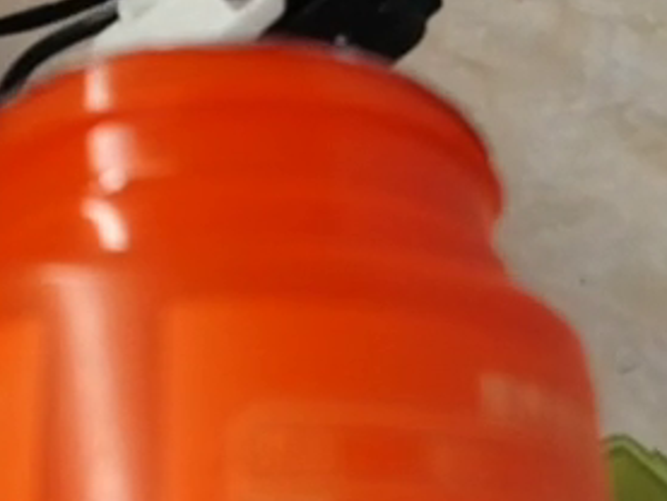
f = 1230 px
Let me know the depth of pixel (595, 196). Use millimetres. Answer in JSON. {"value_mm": 394}
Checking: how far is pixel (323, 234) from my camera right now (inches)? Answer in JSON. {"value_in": 2.8}
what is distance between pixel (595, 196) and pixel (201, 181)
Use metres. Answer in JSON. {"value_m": 0.336}
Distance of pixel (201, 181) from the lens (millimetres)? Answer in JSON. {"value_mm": 71}
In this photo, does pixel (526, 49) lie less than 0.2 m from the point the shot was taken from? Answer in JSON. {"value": false}
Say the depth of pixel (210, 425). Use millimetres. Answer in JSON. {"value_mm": 61}
